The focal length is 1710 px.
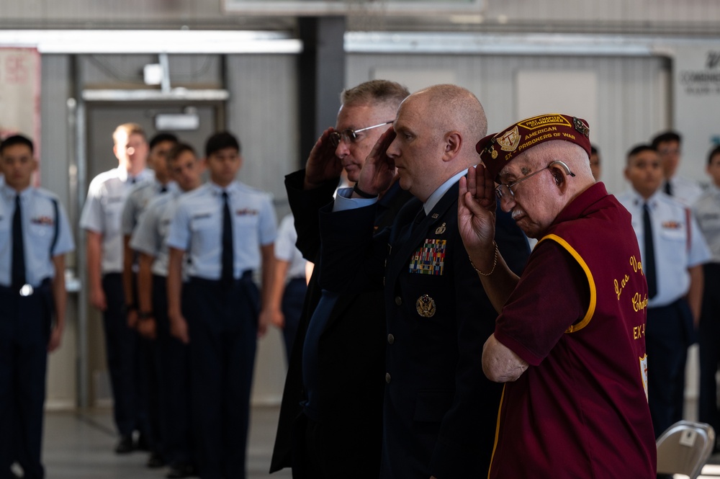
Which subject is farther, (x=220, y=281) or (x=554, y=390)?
(x=220, y=281)

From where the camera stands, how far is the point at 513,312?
10.1 feet

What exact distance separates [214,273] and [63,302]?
3.06 feet

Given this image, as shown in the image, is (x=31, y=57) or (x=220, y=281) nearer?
(x=220, y=281)

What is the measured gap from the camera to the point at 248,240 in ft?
33.0

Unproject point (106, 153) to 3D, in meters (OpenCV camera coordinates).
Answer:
(-2.30, -0.78, 15.44)

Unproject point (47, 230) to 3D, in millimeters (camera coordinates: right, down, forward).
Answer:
(-1817, -54, 9931)

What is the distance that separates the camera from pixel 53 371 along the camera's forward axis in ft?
49.6

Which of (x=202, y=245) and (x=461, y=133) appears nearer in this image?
(x=461, y=133)

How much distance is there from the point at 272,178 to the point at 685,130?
3.93 meters

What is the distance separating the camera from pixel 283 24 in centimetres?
1566

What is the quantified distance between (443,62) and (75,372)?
4.42m

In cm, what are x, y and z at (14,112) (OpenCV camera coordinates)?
(-299, -110, 1476)

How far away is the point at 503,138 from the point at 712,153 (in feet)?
30.0

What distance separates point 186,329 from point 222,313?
34 cm

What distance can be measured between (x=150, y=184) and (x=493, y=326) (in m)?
9.06

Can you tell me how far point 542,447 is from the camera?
3.09 meters

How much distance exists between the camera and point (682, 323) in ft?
34.1

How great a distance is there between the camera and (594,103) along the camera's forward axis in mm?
16144

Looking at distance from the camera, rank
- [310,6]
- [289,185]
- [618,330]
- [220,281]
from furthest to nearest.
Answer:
[310,6] > [220,281] > [289,185] > [618,330]

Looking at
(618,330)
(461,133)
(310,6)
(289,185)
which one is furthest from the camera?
(310,6)

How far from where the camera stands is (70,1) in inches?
601

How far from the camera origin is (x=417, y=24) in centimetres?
1596
